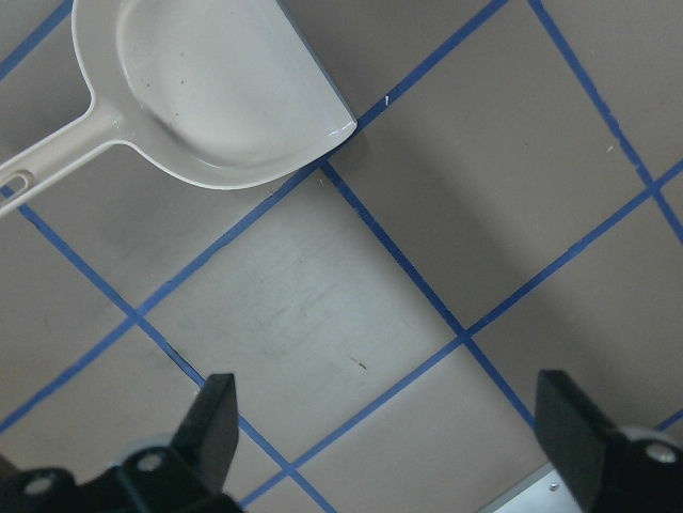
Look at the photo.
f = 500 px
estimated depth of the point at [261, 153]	46 cm.
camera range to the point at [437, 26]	45 cm.
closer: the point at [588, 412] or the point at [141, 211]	The point at [588, 412].
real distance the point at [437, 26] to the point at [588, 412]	41 cm.
